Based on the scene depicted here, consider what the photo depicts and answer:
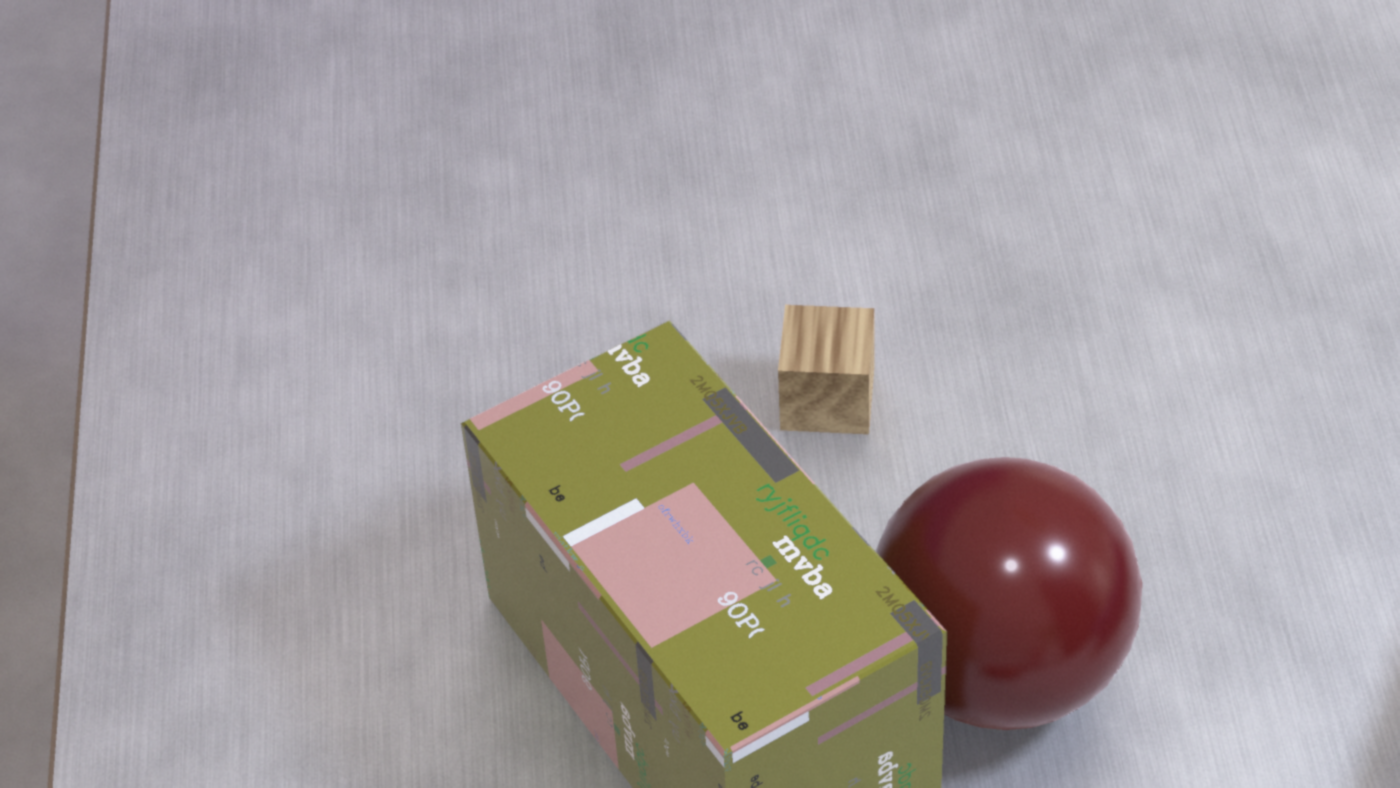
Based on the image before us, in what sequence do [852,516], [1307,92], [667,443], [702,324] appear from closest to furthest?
[667,443] → [852,516] → [702,324] → [1307,92]

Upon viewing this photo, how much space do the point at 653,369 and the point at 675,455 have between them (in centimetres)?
3.1

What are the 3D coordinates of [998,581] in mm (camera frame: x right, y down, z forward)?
(74, 47, 709)

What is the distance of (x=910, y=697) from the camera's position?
69.7cm

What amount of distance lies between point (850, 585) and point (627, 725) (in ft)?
0.242

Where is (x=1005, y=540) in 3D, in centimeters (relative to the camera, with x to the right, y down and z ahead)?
(7.7, 3.7, 71.1)

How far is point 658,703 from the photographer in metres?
0.693

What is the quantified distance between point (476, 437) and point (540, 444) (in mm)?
17

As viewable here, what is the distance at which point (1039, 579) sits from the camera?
0.709 meters

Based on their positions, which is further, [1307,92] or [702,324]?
[1307,92]

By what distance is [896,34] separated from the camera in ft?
3.103

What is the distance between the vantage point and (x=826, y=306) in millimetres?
828

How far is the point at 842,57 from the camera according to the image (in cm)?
93.9

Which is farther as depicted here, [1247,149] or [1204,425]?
[1247,149]

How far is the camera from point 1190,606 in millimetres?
782

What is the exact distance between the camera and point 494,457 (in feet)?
2.393

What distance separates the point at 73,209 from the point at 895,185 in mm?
1033
